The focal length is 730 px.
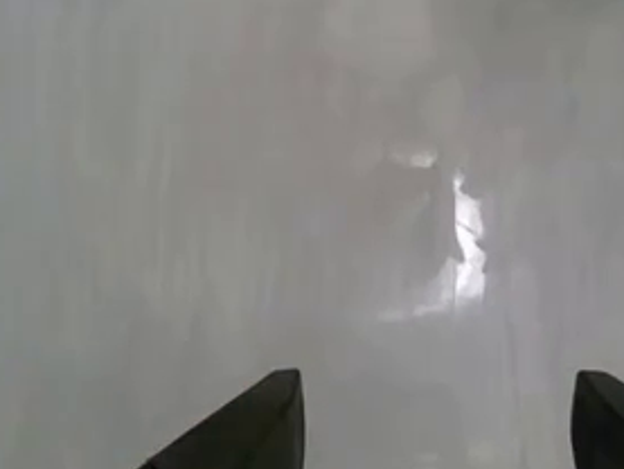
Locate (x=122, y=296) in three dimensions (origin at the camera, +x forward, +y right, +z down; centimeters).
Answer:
(21.3, -5.4, 1.8)

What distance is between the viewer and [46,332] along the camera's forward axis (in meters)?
0.210

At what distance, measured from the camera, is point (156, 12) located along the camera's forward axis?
229mm

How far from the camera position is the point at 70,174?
0.219 metres

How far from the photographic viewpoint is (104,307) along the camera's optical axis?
0.212 metres

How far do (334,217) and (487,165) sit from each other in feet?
0.167

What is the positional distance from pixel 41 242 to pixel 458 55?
138 millimetres

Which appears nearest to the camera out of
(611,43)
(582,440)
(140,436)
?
(582,440)

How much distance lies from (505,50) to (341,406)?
123mm

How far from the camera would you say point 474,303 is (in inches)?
8.53

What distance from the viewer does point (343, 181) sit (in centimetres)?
22.2

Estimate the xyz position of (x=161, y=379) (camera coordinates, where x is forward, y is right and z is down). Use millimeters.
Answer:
(209, -42, 42)

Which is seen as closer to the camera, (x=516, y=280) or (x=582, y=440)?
(x=582, y=440)

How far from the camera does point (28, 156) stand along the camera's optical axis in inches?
8.64

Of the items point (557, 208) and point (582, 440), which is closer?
point (582, 440)

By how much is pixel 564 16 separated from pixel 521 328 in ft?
0.336

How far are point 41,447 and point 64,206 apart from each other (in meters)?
0.068

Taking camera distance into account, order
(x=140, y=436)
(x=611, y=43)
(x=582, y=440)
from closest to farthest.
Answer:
1. (x=582, y=440)
2. (x=140, y=436)
3. (x=611, y=43)

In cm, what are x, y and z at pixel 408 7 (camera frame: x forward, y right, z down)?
(23.3, 3.1, -7.1)

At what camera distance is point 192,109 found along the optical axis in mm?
224

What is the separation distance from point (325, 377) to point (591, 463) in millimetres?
124

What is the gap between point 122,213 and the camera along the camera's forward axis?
21.7cm
